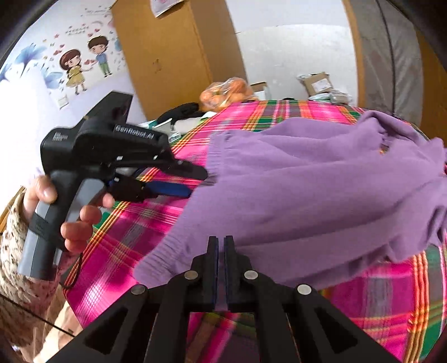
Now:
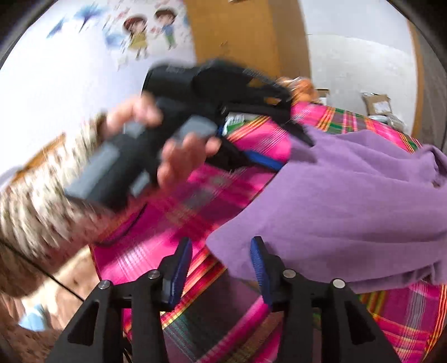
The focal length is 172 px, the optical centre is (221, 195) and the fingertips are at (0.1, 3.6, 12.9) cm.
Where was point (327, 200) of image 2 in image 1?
[243, 208]
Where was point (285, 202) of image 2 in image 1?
[197, 225]
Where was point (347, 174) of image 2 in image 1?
[265, 174]
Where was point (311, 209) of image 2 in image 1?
[227, 222]
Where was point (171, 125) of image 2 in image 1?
[69, 194]
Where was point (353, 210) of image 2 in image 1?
[273, 211]
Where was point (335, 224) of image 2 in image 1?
[254, 230]
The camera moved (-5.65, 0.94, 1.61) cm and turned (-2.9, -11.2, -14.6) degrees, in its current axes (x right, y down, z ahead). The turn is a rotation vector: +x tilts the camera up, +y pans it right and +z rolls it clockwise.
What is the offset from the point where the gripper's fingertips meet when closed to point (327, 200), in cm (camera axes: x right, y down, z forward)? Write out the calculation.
Same point in image 1: (243, 208)
Lens distortion: too large to triangulate
Estimated depth ~ 15.2 cm
Right of the camera ~ 10.8 cm
Down from the camera ~ 0.4 cm
Offset = (right, down, depth) - fingertips = (10.8, 0.4, 15.2) - (0.1, 3.6, 12.9) = (10.7, -3.2, 2.3) cm
Between the fingers? no
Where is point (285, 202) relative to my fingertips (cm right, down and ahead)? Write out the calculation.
Same point in image 1: (197, 225)
Lens distortion: small
Corrected for the turn = (197, 225) rotated by (2.9, 11.2, 14.6) degrees = (225, 213)
Disparity in x = 225 - 285 = -60 px
Pixels from centre = 225 - 221 = 4 px
Depth = (focal length * move right - pixels from centre * move ahead) / disparity = (172 * (-5.65) - 4 * 1.61) / (-60) = (-971.8 - 6.44) / (-60) = -978.24 / (-60) = 16.3 cm
Right of the camera ~ 6.3 cm
Down from the camera ~ 0.6 cm
Offset = (right, down, depth) - fingertips = (6.3, 0.6, 16.3) - (0.1, 3.6, 12.9) = (6.2, -3.0, 3.4) cm
Between the fingers? no
